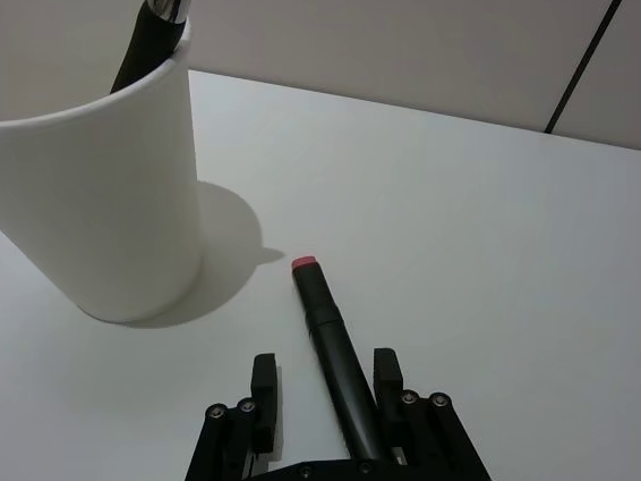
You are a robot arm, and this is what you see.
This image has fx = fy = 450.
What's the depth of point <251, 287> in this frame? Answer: 0.213 m from the camera.
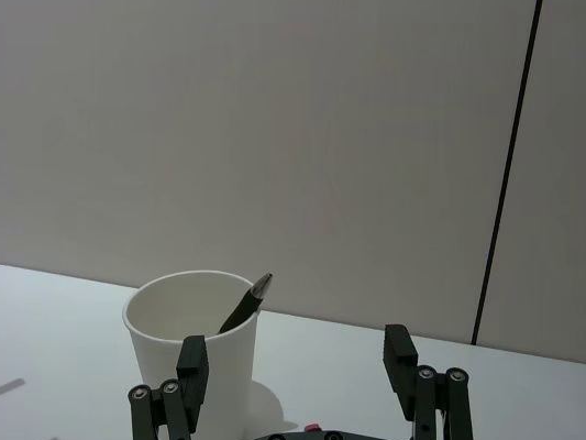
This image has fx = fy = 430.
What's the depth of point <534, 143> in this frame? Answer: 0.345 m from the camera.
